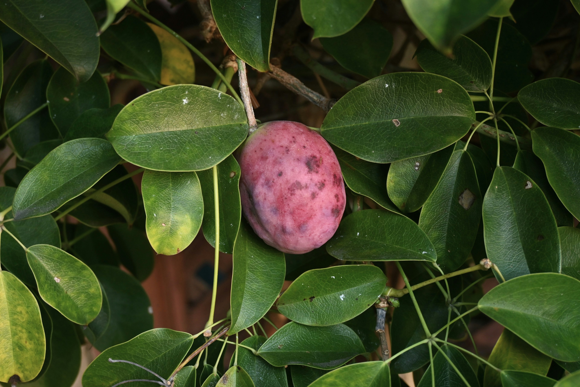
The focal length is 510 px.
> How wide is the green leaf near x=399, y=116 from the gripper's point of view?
4.7 centimetres
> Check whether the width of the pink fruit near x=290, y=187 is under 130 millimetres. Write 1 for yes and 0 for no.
1
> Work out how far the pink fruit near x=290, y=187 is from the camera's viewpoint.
27.1 centimetres
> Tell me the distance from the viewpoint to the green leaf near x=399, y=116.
28.5 centimetres
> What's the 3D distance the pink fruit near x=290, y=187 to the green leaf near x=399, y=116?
7.4 centimetres
